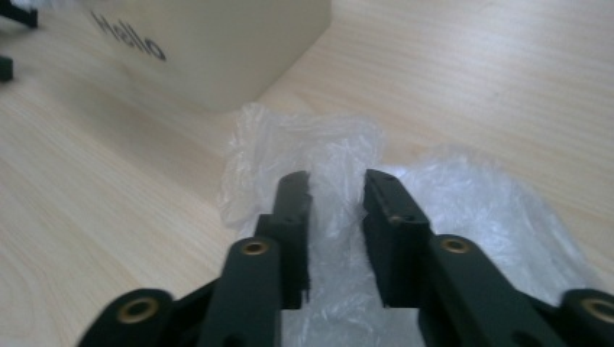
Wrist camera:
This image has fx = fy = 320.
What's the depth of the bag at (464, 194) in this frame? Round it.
16 cm
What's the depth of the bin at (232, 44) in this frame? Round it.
18 cm
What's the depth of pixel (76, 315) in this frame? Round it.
16 cm
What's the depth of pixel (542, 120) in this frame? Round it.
19 cm
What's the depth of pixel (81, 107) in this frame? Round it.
24 cm
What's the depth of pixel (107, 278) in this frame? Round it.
16 cm
